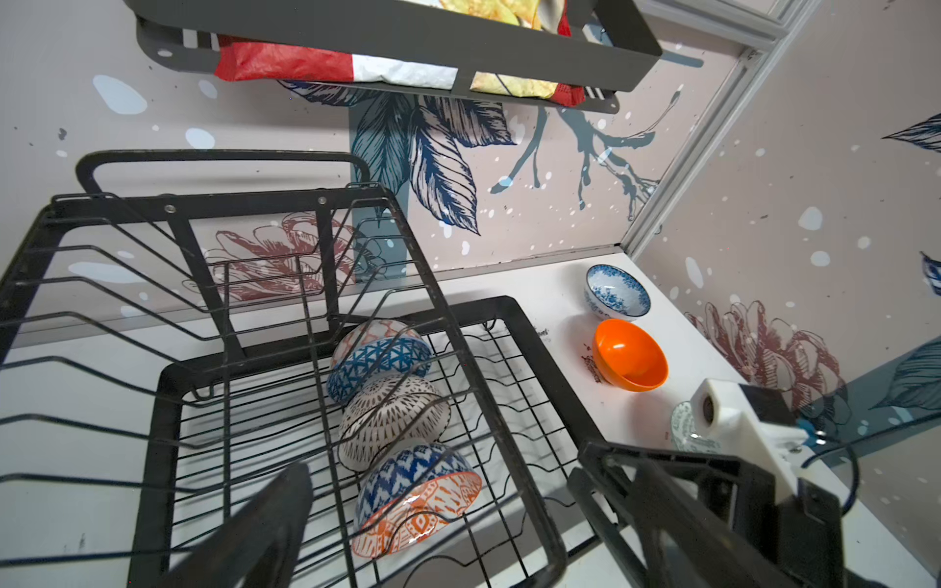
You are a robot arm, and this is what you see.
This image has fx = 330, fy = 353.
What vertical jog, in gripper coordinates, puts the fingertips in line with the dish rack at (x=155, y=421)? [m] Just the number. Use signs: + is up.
-0.144
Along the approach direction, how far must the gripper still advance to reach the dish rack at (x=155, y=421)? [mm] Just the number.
149
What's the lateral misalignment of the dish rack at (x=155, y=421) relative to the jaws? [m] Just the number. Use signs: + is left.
0.278
